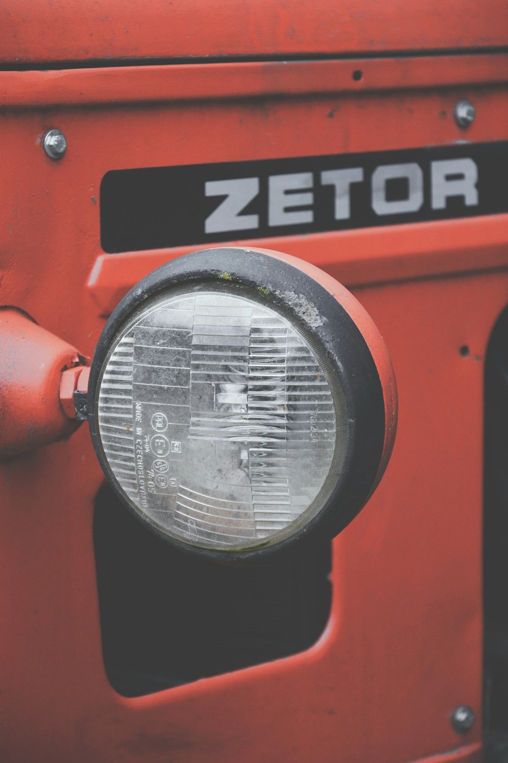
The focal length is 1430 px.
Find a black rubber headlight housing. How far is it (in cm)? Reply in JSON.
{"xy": [241, 404], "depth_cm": 79.7}
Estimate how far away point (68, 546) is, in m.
0.956
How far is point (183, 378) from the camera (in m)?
0.807
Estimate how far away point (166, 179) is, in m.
0.958
